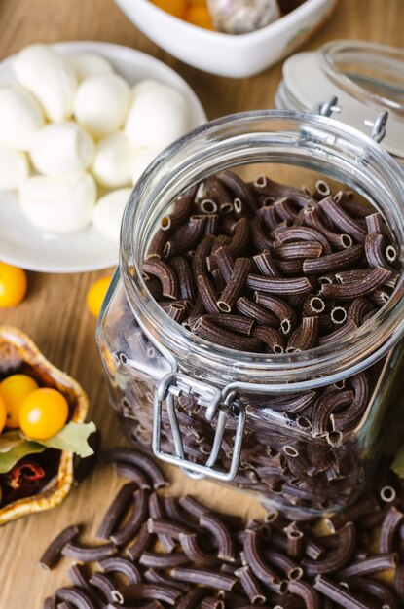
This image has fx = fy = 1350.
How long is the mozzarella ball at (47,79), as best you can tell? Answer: Somewhere around 38 mm.
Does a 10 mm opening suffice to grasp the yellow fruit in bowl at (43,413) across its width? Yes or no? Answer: no
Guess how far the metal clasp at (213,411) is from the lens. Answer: The camera is 491 mm from the metal clasp at (213,411).
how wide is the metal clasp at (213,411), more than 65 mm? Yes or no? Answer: no
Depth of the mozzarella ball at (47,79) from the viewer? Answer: Somewhere near 630 mm.
